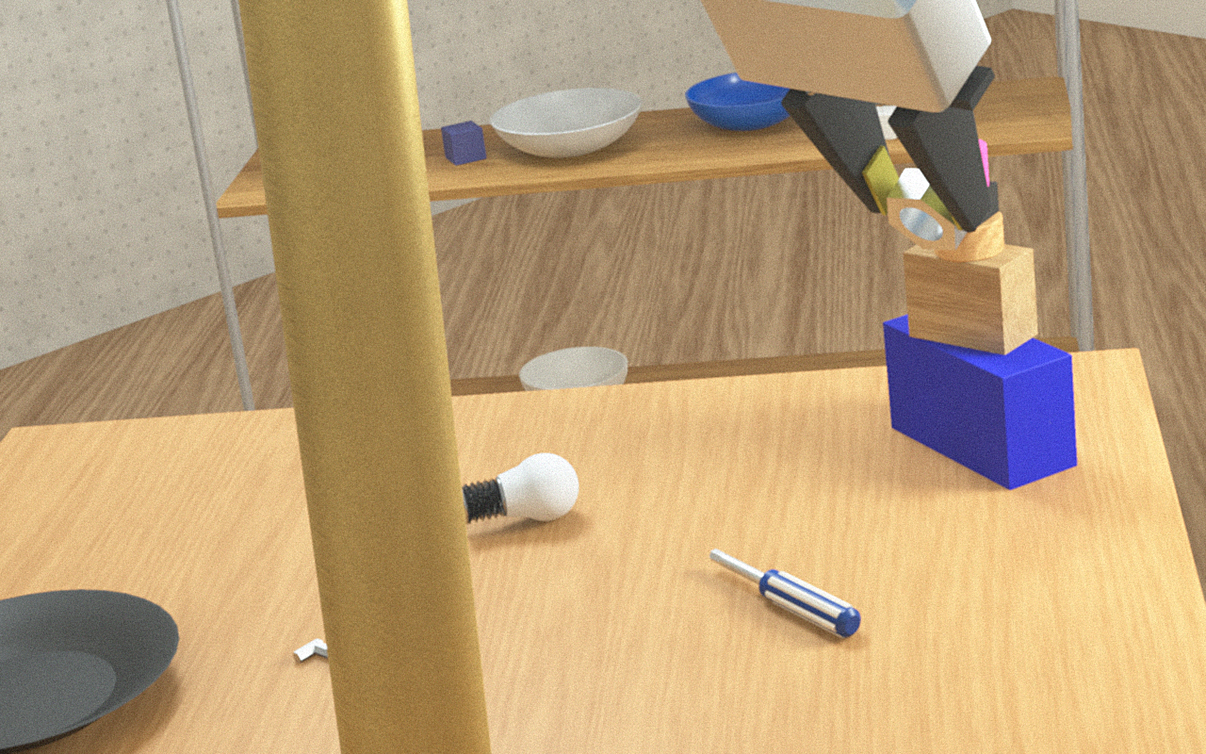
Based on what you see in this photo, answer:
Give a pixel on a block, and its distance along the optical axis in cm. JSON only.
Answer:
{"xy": [985, 404], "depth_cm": 148.5}

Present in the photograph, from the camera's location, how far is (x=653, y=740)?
4.165 feet

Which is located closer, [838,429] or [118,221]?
[838,429]

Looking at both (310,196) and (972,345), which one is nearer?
(310,196)

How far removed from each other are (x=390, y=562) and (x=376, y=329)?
81 mm

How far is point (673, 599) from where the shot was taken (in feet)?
4.625

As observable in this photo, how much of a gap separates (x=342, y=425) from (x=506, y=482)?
0.710 metres

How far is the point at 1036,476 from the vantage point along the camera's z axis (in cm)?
149.4

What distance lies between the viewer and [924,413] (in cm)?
155.0

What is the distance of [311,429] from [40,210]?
3.290 m

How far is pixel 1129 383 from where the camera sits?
5.295 ft

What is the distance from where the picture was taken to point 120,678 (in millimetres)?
1391

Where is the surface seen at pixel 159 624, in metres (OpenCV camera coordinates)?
(-0.255, 0.142, 1.413)

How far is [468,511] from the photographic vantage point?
59.15 inches

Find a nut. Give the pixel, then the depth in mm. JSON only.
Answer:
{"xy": [921, 214], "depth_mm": 1056}

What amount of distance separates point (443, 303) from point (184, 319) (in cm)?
44.7

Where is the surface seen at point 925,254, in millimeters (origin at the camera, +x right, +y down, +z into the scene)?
(198, -75, 1506)

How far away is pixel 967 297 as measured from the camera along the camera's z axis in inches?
58.79
